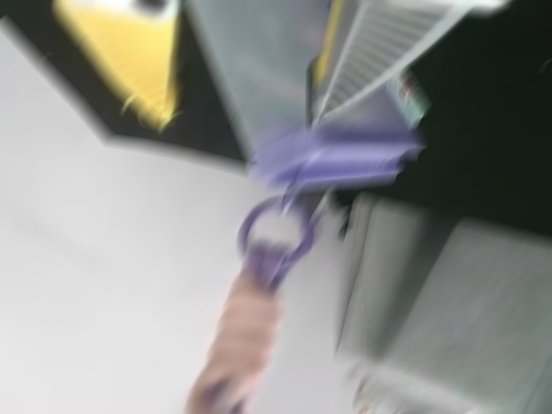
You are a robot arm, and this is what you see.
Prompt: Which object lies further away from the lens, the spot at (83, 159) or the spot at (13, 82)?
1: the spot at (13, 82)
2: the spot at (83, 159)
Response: 2

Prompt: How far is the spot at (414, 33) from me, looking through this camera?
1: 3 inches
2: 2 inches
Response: 1

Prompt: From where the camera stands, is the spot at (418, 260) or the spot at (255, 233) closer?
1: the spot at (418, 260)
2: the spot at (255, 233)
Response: 1

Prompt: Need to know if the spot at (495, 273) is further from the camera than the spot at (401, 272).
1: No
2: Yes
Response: 1

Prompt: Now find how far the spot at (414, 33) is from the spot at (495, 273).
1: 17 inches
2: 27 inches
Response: 1

